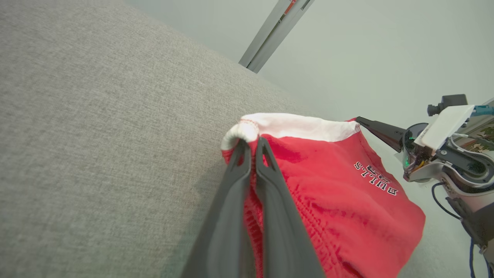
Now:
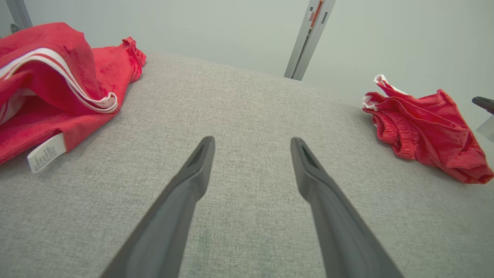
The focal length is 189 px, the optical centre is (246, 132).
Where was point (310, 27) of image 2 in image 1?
[284, 13]
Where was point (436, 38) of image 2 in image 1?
[395, 68]
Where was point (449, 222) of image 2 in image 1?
out of view
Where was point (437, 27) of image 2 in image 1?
[400, 58]
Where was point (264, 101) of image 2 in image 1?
[202, 117]
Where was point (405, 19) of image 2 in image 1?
[379, 38]
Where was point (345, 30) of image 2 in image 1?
[321, 29]
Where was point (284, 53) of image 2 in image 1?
[247, 31]
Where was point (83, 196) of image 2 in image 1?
out of view
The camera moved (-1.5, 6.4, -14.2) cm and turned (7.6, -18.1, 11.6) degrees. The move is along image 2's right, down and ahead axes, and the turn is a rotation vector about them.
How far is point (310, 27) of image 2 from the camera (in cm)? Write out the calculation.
In image 1: (284, 13)
Lens distortion: small
With the camera's turn undone = (284, 13) rotated by (-7.6, 18.1, -11.6) degrees = (322, 25)
Disparity in x = 322 - 310 = 12 px
Pixels from centre = 322 - 246 = 76 px
Depth = (focal length * move right - pixels from centre * move ahead) / disparity = (189 * (-1.5) - 76 * (-14.2)) / 12 = (-283.5 - (-1079.2)) / 12 = 795.7 / 12 = 66.3 cm
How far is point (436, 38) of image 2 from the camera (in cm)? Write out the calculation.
In image 1: (395, 68)
Lens distortion: too large to triangulate
Depth: about 64.2 cm
